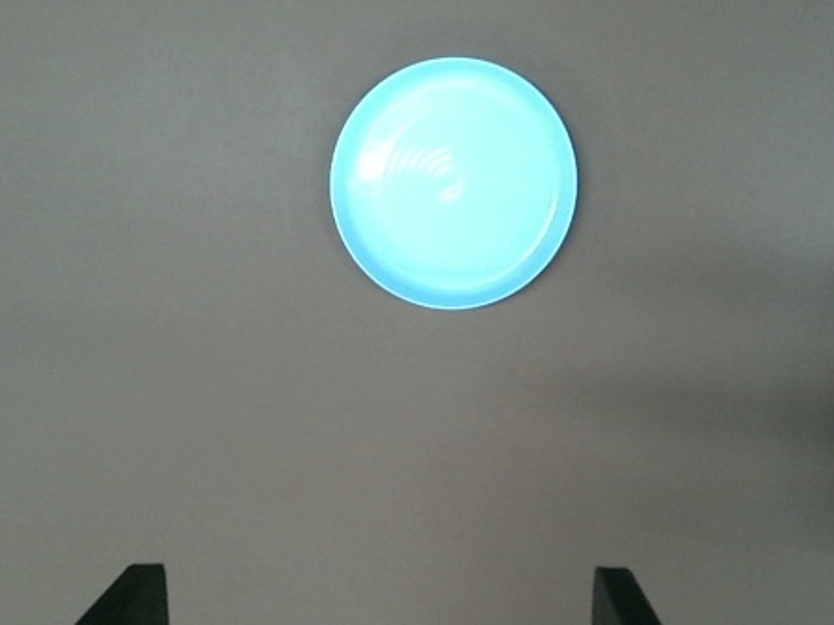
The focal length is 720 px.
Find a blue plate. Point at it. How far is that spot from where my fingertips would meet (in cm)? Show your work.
Where the fingertips would meet: at (379, 607), depth ≈ 16.4 cm
Blue plate: at (455, 183), depth ≈ 54.9 cm
Ahead = object depth - fingertip depth = 54.9 - 16.4 = 38.5 cm
Right of the fingertips ≈ 3.3 cm
Down from the fingertips ≈ -17.8 cm
Distance = sqrt(ahead^2 + right^2 + down^2) = sqrt(38.5^2 + 3.3^2 + (-17.8)^2) = 42.5 cm
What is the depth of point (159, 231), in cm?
59.5
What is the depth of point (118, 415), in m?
0.631
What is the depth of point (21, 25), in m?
0.580
